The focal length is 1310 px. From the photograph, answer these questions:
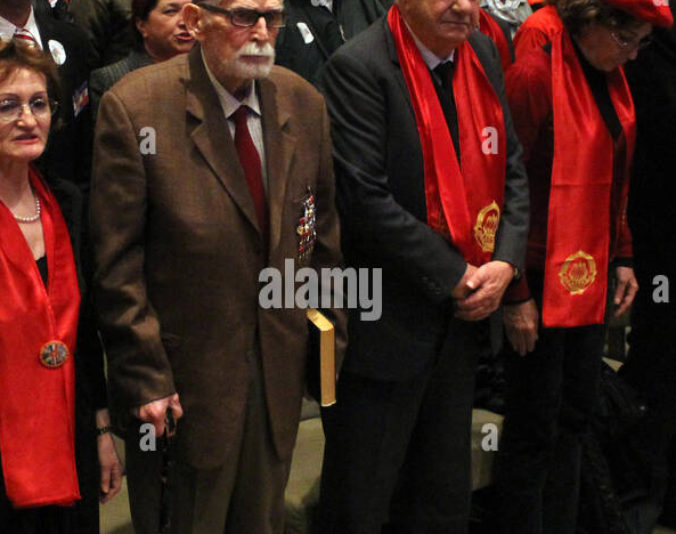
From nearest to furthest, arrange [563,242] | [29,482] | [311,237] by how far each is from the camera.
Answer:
[29,482] → [311,237] → [563,242]

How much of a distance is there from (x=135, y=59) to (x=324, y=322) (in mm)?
1000

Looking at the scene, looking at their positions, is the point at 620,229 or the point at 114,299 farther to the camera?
the point at 620,229

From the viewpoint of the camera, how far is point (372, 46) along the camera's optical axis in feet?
10.7

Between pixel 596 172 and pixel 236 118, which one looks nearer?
pixel 236 118

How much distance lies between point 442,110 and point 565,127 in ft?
1.38

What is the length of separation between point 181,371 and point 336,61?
2.99 ft

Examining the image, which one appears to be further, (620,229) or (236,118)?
(620,229)

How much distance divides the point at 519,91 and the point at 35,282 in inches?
63.7

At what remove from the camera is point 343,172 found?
10.5 feet

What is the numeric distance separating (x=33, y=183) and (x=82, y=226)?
27 cm

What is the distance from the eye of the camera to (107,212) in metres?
2.74

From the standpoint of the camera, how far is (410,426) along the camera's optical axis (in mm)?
3311

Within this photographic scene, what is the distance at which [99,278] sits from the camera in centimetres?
273

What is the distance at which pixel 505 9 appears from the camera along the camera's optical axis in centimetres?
549

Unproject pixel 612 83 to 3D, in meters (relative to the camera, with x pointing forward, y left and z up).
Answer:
(3.65, -0.75, 0.50)

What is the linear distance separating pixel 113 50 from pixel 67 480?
1.96 metres

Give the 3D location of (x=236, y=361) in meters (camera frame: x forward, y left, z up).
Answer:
(2.82, 0.22, -0.20)

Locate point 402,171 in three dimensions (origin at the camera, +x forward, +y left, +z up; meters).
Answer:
(3.26, -0.16, 0.23)

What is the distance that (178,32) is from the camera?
11.4 ft

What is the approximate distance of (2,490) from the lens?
2533 mm

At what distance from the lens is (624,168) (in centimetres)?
369

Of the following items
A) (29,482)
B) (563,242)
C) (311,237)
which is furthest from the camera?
(563,242)
